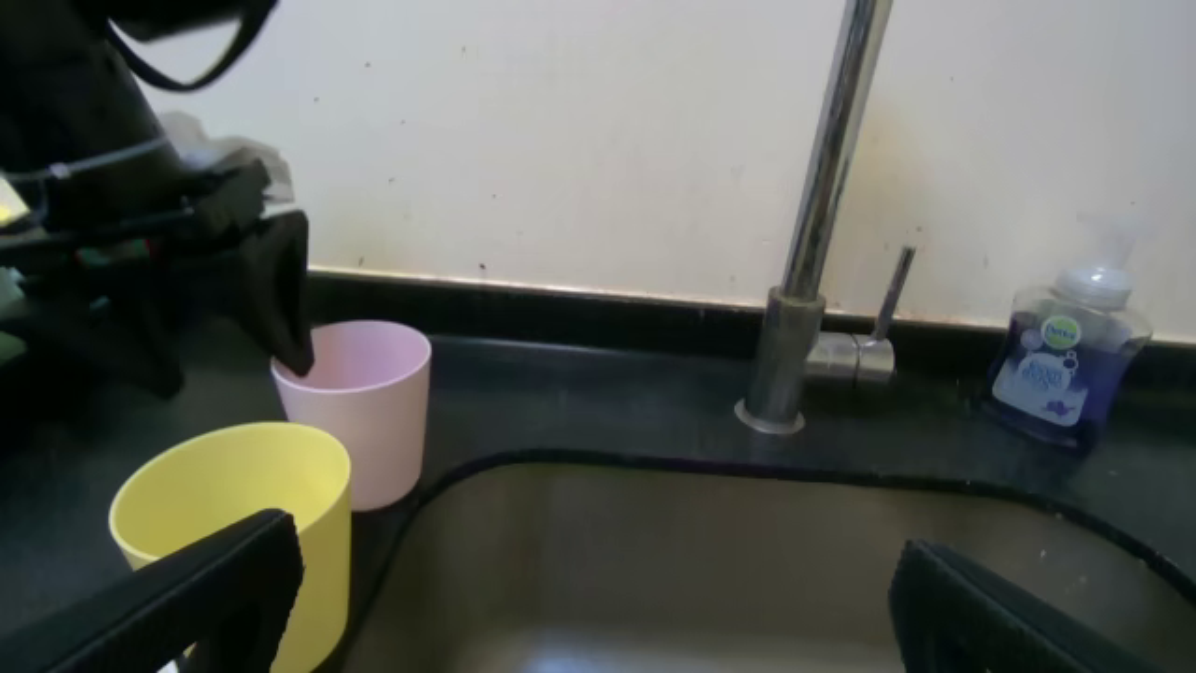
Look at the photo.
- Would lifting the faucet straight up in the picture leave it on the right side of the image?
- Yes.
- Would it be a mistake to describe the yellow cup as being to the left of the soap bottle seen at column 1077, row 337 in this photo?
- No.
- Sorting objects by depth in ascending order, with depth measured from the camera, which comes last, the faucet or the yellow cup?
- The faucet.
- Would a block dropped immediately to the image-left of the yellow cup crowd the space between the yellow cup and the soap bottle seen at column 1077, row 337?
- No.
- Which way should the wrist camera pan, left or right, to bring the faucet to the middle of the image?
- Right.
